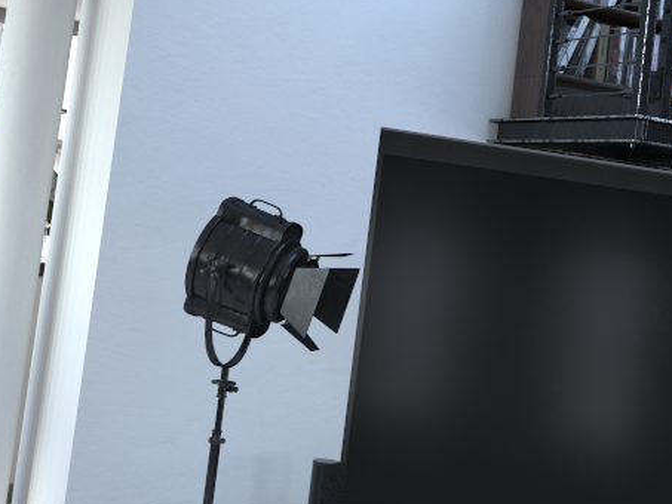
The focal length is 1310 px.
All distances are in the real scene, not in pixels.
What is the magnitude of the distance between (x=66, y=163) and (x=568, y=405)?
7.36 ft

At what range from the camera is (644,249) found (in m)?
5.61

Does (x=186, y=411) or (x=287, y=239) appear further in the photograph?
(x=186, y=411)

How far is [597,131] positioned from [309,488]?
1.66m

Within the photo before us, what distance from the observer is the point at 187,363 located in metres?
4.68

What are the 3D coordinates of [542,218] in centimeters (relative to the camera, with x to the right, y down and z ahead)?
(85, -13, 538)

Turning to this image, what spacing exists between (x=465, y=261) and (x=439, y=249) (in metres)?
0.13

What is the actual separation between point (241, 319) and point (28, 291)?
1.19 meters

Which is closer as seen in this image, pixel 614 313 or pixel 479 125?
pixel 479 125

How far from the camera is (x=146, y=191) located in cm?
457

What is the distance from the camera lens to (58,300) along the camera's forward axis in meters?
4.93

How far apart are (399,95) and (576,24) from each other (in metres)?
0.74

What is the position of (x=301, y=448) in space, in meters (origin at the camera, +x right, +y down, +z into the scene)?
(-0.12, 0.70, 4.88)

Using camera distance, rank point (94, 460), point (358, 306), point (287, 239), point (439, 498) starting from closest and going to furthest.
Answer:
point (287, 239) < point (94, 460) < point (358, 306) < point (439, 498)

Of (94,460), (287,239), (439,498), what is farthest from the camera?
(439,498)

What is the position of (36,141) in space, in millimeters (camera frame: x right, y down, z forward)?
(-1054, -398, 4819)

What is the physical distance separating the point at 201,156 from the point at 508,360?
61.9 inches

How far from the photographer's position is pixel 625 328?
18.4 feet

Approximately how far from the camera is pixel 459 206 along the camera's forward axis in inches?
205

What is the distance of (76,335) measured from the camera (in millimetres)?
4653

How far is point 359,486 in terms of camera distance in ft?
16.8

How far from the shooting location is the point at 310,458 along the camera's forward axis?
490 centimetres

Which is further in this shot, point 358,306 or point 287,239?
point 358,306
